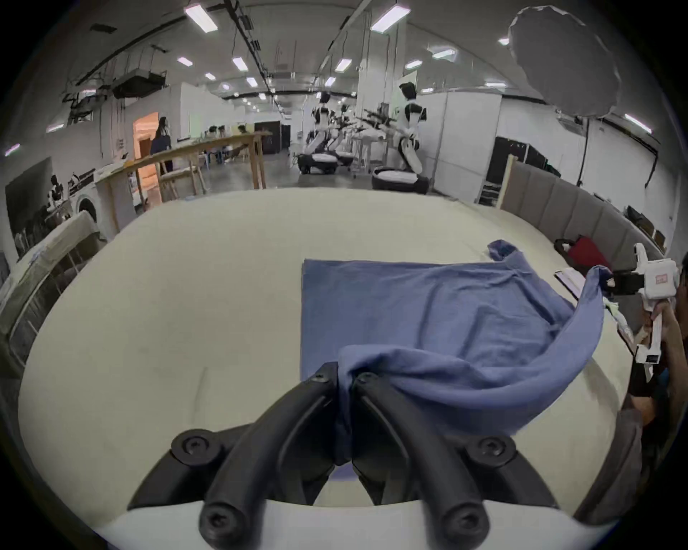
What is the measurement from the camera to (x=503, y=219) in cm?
81.7

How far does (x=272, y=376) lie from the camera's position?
0.19m

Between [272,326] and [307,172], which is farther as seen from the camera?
[307,172]

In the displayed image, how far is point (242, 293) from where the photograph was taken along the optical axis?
28.9cm

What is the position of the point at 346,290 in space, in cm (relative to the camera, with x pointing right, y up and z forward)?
(0.4, -2.3, 30.7)

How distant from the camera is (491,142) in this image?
1.77 meters

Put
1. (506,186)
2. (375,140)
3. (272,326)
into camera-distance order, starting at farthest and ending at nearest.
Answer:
1. (375,140)
2. (506,186)
3. (272,326)

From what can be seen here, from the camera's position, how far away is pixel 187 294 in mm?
272

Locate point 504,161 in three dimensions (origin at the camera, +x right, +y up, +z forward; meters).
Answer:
(3.206, 2.282, 2.808)

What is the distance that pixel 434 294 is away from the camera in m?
0.31

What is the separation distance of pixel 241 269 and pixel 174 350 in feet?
0.60

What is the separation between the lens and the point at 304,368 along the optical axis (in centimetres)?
20.2

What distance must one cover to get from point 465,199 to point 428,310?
2972mm

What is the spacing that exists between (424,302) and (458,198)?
305.3cm

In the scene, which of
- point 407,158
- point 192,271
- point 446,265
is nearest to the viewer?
point 192,271

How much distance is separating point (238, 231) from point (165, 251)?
201 millimetres

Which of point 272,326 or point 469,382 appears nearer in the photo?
point 469,382

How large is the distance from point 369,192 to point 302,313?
0.72 m

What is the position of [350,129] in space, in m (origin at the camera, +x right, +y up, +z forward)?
(0.128, 3.167, 3.666)

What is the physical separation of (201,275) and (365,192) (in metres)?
0.72

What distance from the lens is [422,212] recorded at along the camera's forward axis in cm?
68.5

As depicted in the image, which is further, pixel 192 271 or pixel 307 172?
pixel 307 172

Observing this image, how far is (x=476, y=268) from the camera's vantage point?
37.1cm
